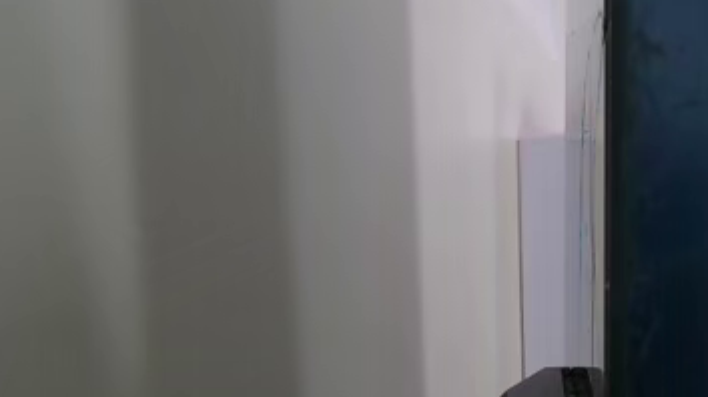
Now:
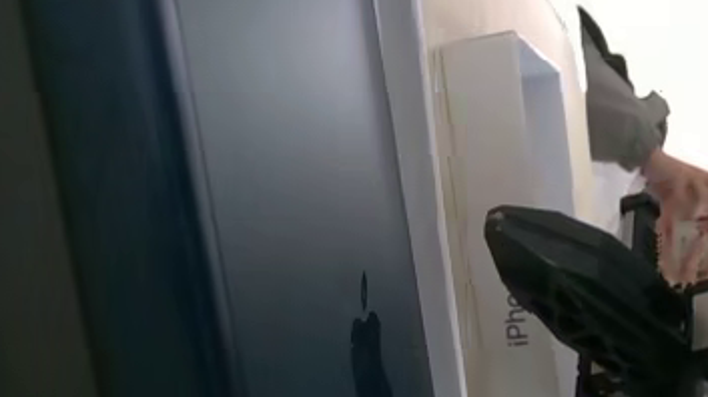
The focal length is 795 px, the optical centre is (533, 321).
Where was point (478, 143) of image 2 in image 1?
hidden
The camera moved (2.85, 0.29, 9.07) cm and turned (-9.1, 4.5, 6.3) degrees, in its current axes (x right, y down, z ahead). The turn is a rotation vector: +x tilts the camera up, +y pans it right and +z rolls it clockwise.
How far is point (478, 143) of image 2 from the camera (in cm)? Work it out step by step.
Same point in image 1: hidden, so can't triangulate
Depth by eye ≈ 30.7 cm
